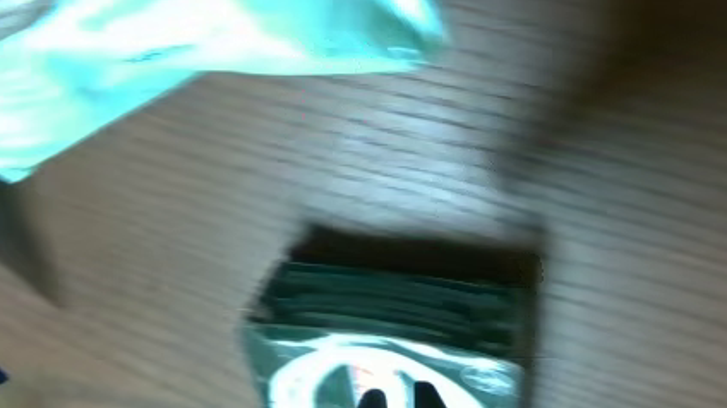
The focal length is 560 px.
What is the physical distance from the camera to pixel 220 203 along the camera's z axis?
14.1cm

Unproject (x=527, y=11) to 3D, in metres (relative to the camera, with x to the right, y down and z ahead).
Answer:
(0.028, -0.033, 0.097)

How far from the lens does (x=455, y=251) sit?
12.5cm

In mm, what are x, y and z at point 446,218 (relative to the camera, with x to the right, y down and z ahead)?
(18, 3, 122)

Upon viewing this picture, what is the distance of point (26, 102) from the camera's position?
106 mm

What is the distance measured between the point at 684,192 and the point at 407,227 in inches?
2.22

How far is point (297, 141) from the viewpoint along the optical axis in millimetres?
125

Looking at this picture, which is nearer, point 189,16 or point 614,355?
point 189,16

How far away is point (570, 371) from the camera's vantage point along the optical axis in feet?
0.427

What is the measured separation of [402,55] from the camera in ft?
0.295

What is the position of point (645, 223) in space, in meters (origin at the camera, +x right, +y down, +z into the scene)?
(0.056, 0.004, 0.107)

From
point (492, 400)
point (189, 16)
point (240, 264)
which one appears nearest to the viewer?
point (189, 16)

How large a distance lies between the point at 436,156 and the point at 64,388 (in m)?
0.181

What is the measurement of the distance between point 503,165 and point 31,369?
0.656 ft

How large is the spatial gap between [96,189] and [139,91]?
61mm

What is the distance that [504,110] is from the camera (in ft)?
0.348

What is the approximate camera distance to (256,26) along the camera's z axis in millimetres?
85

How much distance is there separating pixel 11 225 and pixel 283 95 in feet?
0.364

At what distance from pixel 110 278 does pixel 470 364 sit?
11.7 centimetres

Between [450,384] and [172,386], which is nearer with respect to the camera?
[450,384]

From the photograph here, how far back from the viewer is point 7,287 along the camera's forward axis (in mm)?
192

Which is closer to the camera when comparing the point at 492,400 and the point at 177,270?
the point at 492,400

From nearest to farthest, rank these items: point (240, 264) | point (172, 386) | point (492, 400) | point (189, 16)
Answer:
point (189, 16) < point (492, 400) < point (240, 264) < point (172, 386)
